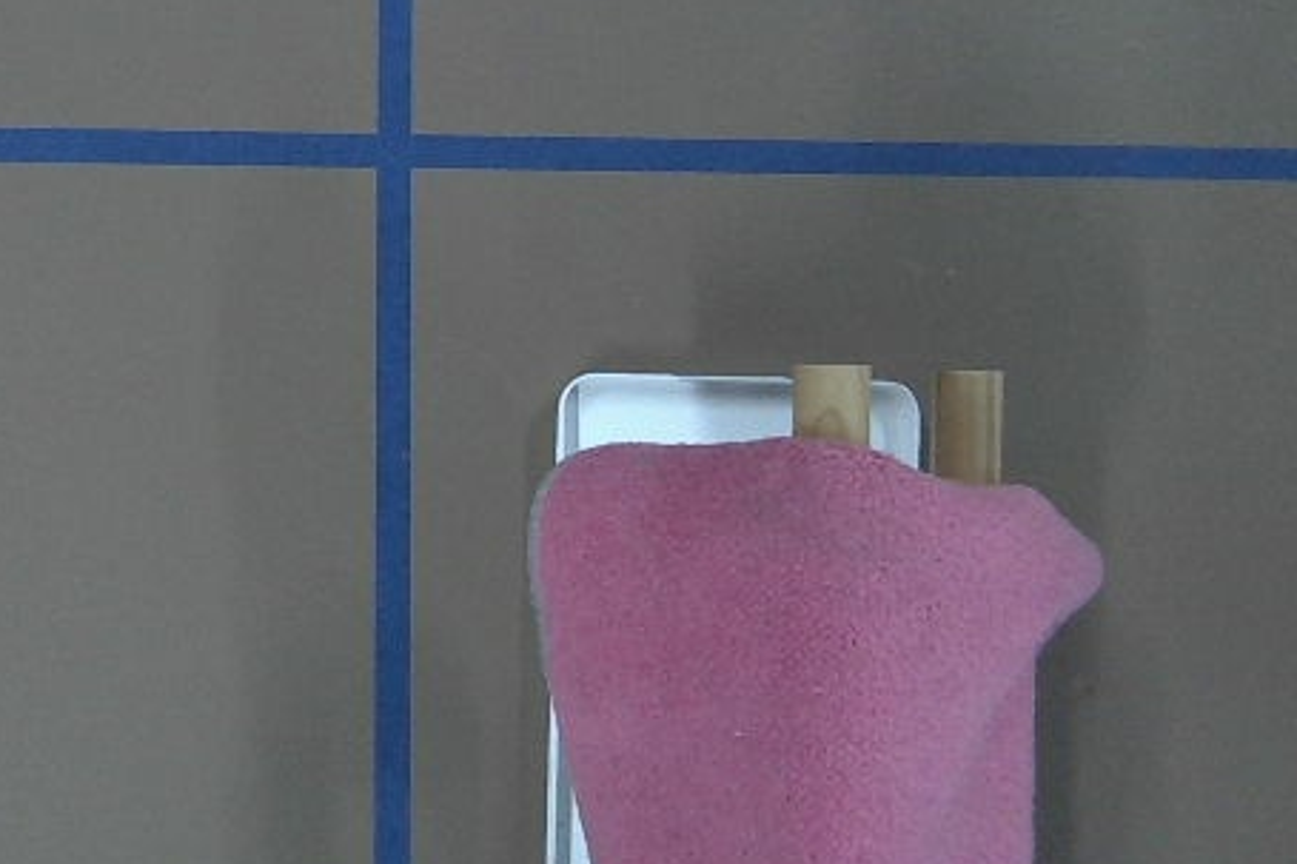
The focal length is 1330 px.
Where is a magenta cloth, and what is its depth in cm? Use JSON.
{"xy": [799, 628], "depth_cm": 25.3}
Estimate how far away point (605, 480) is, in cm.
28.6
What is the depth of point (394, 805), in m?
0.379
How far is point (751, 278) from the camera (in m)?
0.397
